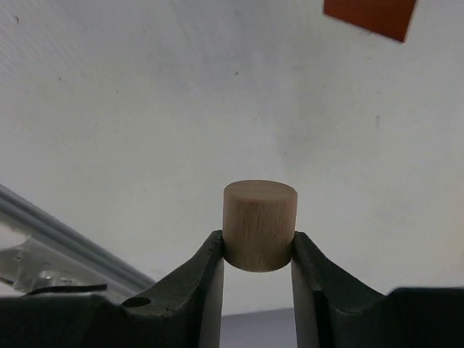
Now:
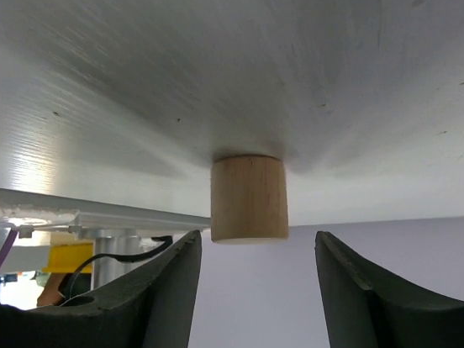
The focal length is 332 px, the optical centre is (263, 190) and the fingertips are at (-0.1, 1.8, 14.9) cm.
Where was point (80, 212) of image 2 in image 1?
[31, 237]
